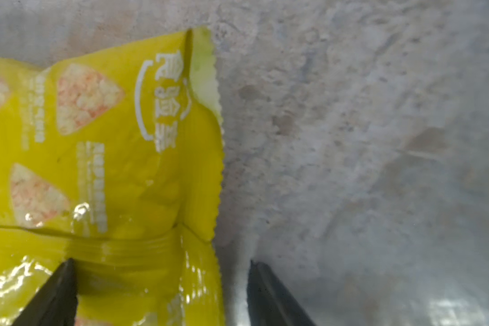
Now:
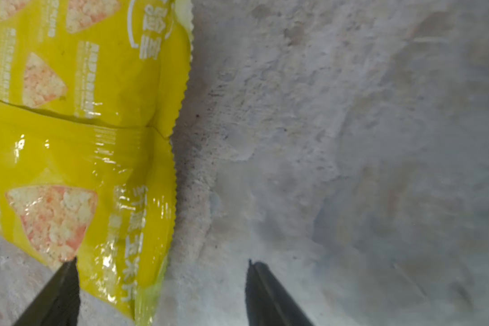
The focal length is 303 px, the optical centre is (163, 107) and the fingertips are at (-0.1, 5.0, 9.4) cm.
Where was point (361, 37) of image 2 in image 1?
[354, 139]
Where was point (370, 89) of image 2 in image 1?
[359, 195]
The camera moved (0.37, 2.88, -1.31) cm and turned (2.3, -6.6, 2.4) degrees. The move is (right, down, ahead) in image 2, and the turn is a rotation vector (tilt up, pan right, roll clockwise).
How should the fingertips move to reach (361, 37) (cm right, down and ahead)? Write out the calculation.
Same point in image 1: (354, 139)
Lens distortion: small
Corrected for the turn = (354, 139) rotated by (-2.3, 6.6, -2.4) degrees = (410, 145)
Parallax in y = 145 - 37 = 108 px
Pixels from centre = 145 - 107 = 38 px
Depth = (focal length × move down - pixels from centre × move ahead) / parallax = (303 × 2.88 - 38 × (-1.31)) / 108 = (872.64 - (-49.78)) / 108 = 922.42 / 108 = 8.5 cm
Right of the camera = (x - centre x) × depth / focal length = (361 - 163) × 8.5 / 303 = 5.6 cm
Down from the camera = (y - centre y) × depth / focal length = (37 - 107) × 8.5 / 303 = -2.0 cm
Offset = (right, down, depth) - fingertips = (5.6, -2.0, 8.5) - (-0.1, 5.0, 9.4) = (5.7, -7.0, -0.9) cm
Between the fingers? no
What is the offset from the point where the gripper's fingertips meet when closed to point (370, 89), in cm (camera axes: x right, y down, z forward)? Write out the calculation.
Same point in image 1: (359, 195)
Lens distortion: small
Corrected for the turn = (359, 195) rotated by (-2.3, 6.6, -2.4) degrees = (420, 207)
Parallax in y = 207 - 89 = 118 px
Pixels from centre = 207 - 107 = 100 px
Depth = (focal length × move down - pixels from centre × move ahead) / parallax = (303 × 2.88 - 100 × (-1.31)) / 118 = (872.64 - (-131)) / 118 = 1003.64 / 118 = 8.5 cm
Right of the camera = (x - centre x) × depth / focal length = (370 - 163) × 8.5 / 303 = 5.8 cm
Down from the camera = (y - centre y) × depth / focal length = (89 - 107) × 8.5 / 303 = -0.5 cm
Offset = (right, down, depth) - fingertips = (5.8, -0.5, 8.5) - (-0.1, 5.0, 9.4) = (5.9, -5.5, -0.9) cm
Between the fingers? no
